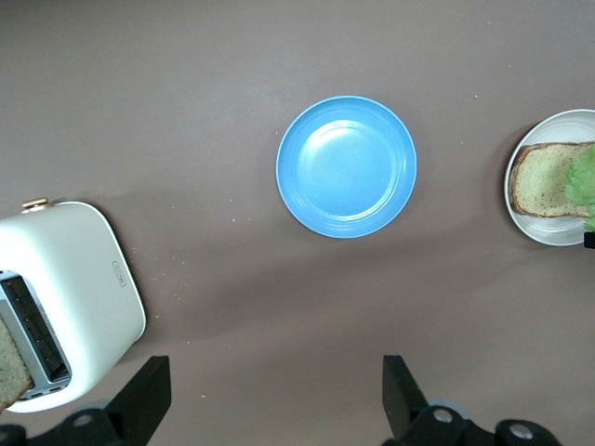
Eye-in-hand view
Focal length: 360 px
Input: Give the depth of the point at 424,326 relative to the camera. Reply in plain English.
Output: The distance from the camera to the point at 424,326 is 58.2 centimeters.
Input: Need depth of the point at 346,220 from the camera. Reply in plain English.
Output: In camera coordinates, the point at 346,220 has a depth of 53.2 centimeters.
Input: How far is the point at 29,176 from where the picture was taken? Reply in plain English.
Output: The camera sees the point at 29,176 at a depth of 51.5 centimeters.
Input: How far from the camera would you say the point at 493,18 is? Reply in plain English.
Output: The depth at the point at 493,18 is 49.2 centimeters.
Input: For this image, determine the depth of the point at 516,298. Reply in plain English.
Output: The depth at the point at 516,298 is 57.6 centimeters.
